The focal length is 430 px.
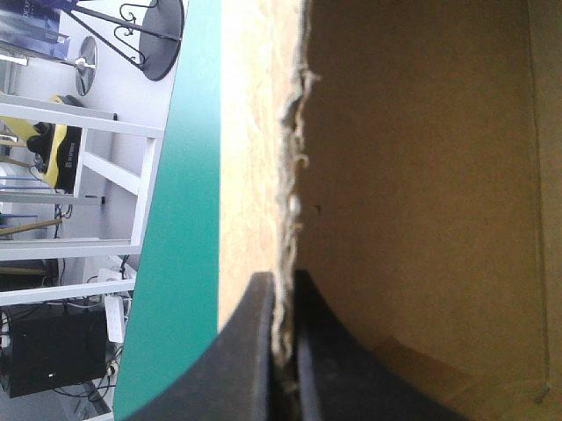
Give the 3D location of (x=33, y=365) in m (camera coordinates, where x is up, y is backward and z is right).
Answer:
(-0.969, -2.408, -1.340)

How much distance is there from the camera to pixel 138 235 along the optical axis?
2334mm

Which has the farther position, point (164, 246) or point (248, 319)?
point (164, 246)

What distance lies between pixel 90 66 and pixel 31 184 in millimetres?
1077

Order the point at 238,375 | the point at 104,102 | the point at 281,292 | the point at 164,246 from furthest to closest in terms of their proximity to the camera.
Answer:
the point at 104,102 > the point at 164,246 > the point at 281,292 > the point at 238,375

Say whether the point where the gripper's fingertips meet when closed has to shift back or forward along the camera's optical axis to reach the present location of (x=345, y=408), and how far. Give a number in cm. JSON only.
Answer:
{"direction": "back", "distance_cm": 6.0}

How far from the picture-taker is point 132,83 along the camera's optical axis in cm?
306.1

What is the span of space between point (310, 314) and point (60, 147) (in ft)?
11.530

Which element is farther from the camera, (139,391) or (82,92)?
(82,92)

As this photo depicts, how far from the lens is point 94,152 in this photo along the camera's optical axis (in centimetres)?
329.6

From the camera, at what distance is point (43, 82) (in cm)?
400.9

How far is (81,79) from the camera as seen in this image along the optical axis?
3.611m

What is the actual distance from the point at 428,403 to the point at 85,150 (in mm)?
3481

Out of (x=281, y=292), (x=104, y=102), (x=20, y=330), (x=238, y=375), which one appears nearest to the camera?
(x=238, y=375)

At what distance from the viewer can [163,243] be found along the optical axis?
21.78 inches

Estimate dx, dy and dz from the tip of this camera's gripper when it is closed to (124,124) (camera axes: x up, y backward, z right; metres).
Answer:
(0.347, -1.985, -0.743)

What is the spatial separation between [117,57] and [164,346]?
3166 millimetres

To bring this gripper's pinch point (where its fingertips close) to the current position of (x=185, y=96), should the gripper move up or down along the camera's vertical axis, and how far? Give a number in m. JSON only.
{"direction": "up", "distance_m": 0.147}

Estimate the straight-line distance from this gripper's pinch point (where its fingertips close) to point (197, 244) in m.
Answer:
0.389

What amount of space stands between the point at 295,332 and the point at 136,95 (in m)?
3.147

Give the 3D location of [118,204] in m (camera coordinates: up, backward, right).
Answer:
(-0.107, -3.009, -1.103)

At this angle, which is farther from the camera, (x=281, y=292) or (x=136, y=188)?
(x=136, y=188)

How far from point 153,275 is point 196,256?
105mm

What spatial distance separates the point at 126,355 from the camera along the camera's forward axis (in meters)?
0.605

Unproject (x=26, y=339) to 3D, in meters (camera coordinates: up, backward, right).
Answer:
(-0.815, -2.368, -1.355)

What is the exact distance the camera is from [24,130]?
3.318m

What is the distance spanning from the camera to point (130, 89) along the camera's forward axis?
307.9 cm
